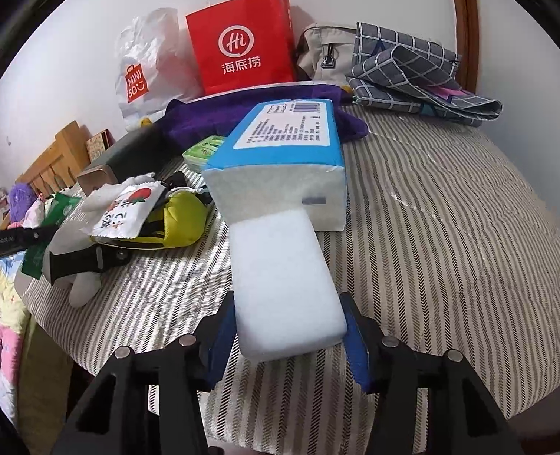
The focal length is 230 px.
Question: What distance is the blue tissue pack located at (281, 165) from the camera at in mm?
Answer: 126

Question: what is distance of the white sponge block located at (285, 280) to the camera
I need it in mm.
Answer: 110

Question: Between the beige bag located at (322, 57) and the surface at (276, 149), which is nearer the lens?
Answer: surface at (276, 149)

